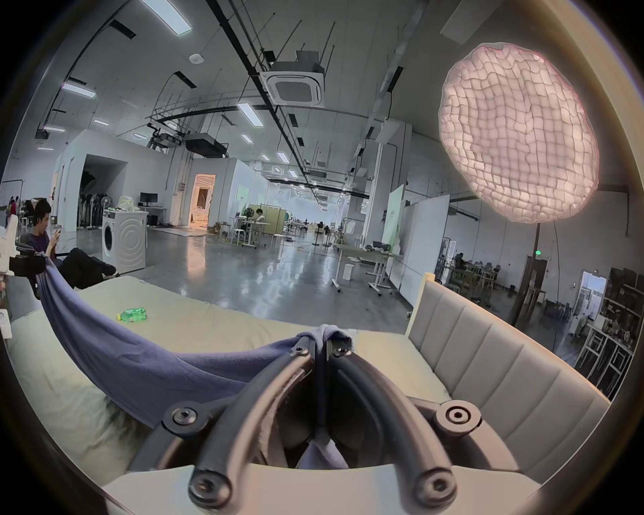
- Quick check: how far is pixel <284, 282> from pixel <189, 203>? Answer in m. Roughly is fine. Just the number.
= 6.3
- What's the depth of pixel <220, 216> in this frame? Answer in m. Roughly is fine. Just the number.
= 6.4
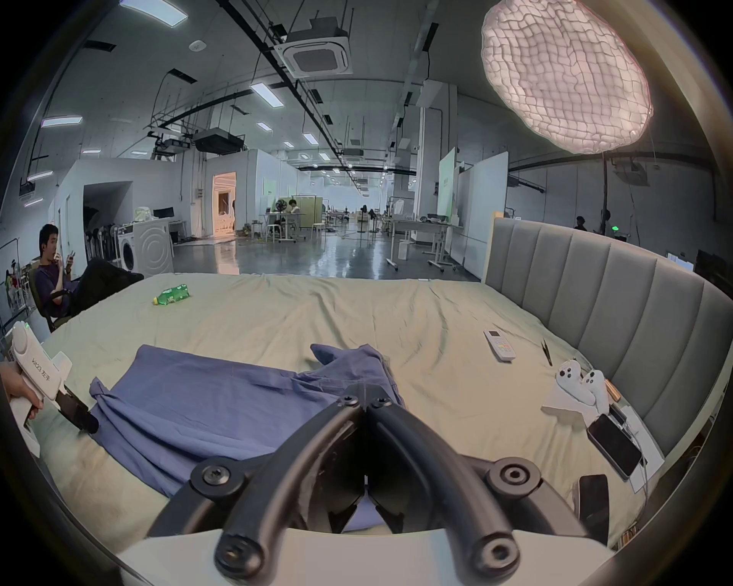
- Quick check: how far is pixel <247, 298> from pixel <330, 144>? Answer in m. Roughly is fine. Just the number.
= 7.8
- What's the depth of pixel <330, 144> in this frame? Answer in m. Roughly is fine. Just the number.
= 6.4
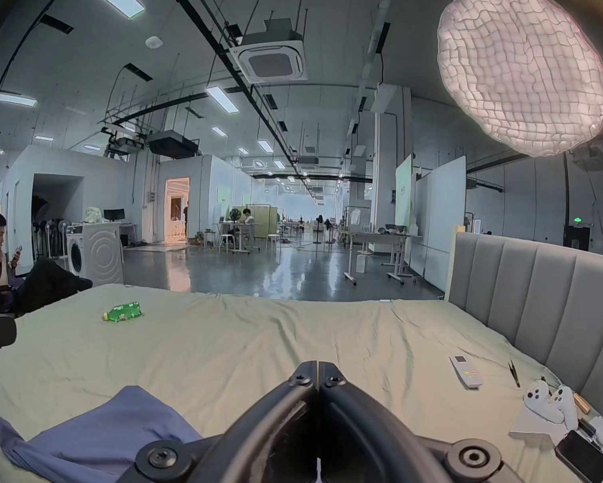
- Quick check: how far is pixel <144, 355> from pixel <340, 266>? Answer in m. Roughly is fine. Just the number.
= 4.0
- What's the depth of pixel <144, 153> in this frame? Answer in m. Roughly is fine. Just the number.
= 6.2
